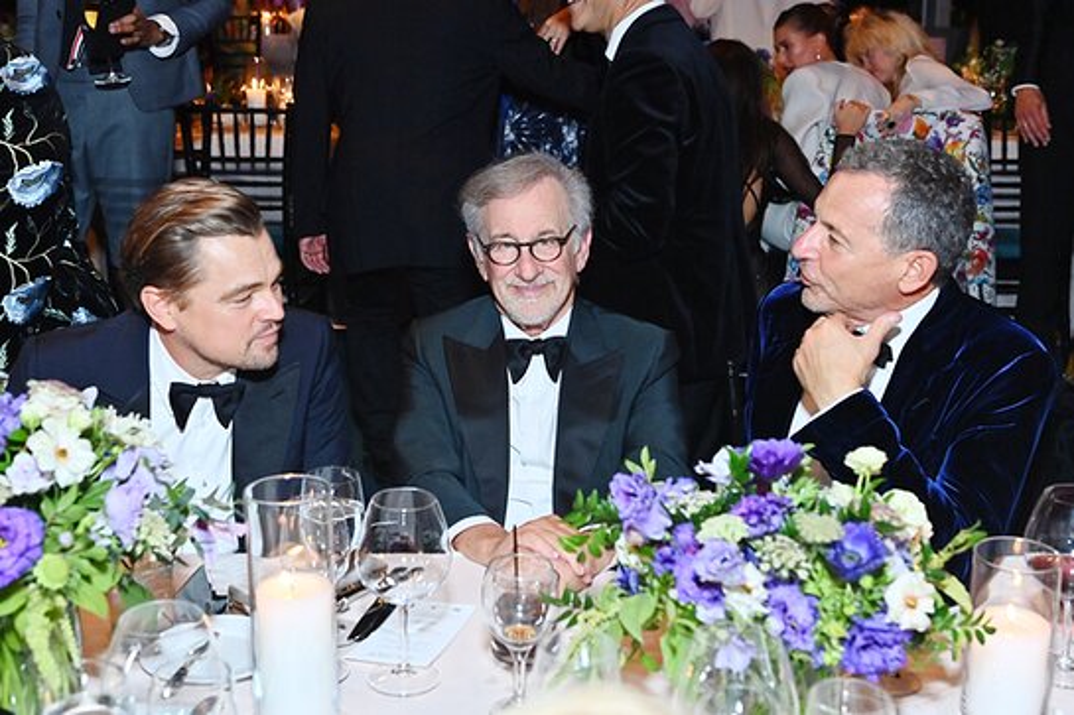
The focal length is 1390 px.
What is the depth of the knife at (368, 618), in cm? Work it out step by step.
Opposite edges: (388, 602), (351, 643)
Real size across the line of sight ≈ 7.4 cm
Size in pixels = √((388 - 351)² + (643 - 602)²) = 55 px
Depth = focal length × real size / size in pixels = 1390 × 7.4 / 55 = 187.0 cm
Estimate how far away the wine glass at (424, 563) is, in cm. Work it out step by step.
Opposite edges: (403, 486), (403, 697)
Real size across the line of sight ≈ 27.6 cm
Size in pixels = 697 - 486 = 211 px
Depth = focal length × real size / size in pixels = 1390 × 27.6 / 211 = 181.8 cm
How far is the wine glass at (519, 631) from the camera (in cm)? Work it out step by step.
Opposite edges: (517, 552), (517, 703)
Real size across the line of sight ≈ 18.1 cm
Size in pixels = 703 - 552 = 151 px
Depth = focal length × real size / size in pixels = 1390 × 18.1 / 151 = 166.6 cm
